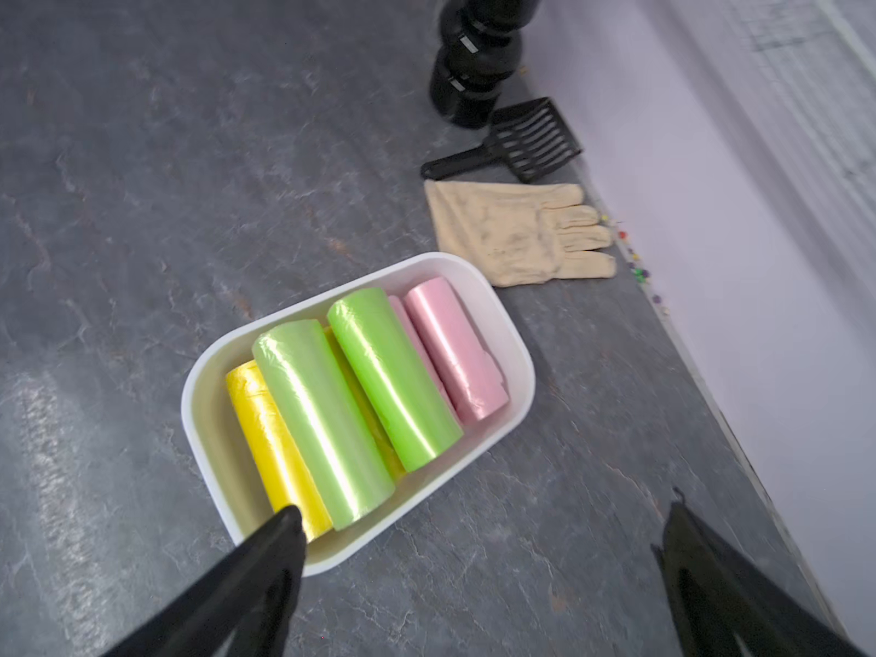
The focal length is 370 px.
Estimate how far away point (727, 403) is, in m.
0.464
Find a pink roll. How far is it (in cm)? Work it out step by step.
Pixel: (468, 370)
Edges: (425, 282), (489, 414)
Span in the image = √((489 - 425)² + (414 - 282)²) = 147 px
True span ≈ 12.5 cm
Distance = focal length × true span / span in the image = 370 × 12.5 / 147 = 31.5 cm
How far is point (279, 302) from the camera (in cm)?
33.7
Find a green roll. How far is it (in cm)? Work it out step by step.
Pixel: (424, 430)
Edges: (347, 295), (437, 455)
Span in the image = √((437 - 347)² + (455 - 295)²) = 184 px
True span ≈ 12.7 cm
Distance = focal length × true span / span in the image = 370 × 12.7 / 184 = 25.5 cm
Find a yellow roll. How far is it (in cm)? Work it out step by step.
Pixel: (278, 459)
Edges: (235, 368), (313, 539)
Span in the image = √((313 - 235)² + (539 - 368)²) = 188 px
True span ≈ 12.2 cm
Distance = focal length × true span / span in the image = 370 × 12.2 / 188 = 24.0 cm
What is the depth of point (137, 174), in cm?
32.8
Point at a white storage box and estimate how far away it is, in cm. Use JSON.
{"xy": [209, 418], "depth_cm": 24.6}
